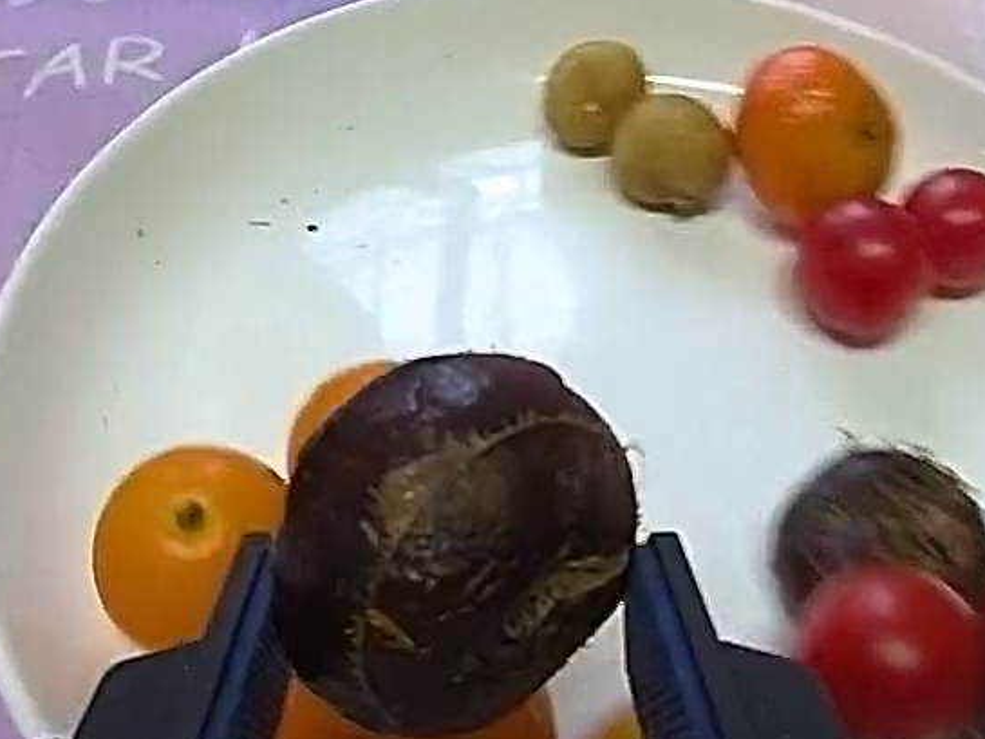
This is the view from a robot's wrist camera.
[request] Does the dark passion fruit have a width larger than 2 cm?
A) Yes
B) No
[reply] A) Yes
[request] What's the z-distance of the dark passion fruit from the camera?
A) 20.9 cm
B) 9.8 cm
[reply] B) 9.8 cm
